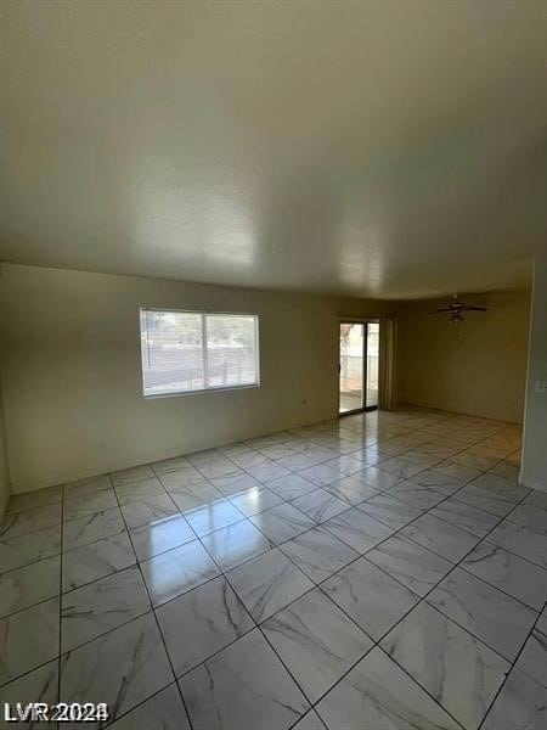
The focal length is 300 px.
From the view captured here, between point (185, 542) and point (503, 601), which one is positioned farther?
point (185, 542)

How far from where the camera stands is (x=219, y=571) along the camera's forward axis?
2021 mm

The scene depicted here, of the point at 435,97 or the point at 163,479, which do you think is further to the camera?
the point at 163,479

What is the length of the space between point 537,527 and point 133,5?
375cm

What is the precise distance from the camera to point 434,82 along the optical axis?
0.94 m

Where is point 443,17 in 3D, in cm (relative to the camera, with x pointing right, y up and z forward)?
(42, 86, 74)

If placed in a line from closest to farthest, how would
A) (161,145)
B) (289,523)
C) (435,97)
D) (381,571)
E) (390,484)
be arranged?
(435,97)
(161,145)
(381,571)
(289,523)
(390,484)

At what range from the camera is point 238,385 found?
4.63 metres

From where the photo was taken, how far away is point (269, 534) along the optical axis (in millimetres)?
2395

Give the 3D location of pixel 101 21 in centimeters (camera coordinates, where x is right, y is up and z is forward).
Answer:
(-42, 84, 73)

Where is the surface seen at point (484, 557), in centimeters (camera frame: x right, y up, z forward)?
(149, -136, 211)

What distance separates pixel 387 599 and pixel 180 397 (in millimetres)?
3125

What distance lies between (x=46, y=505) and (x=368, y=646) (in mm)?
2978

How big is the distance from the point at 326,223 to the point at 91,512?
316 cm

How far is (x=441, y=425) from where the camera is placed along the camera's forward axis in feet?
17.7

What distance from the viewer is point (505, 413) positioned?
5.54m

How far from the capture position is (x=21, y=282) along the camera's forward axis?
9.91 ft

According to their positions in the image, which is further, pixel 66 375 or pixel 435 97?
pixel 66 375

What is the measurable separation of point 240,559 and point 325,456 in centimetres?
207

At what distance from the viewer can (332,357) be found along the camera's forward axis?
225 inches

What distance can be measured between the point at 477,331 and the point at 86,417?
22.0ft

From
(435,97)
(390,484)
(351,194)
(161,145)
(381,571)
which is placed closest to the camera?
(435,97)

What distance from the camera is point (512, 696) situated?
51.4 inches
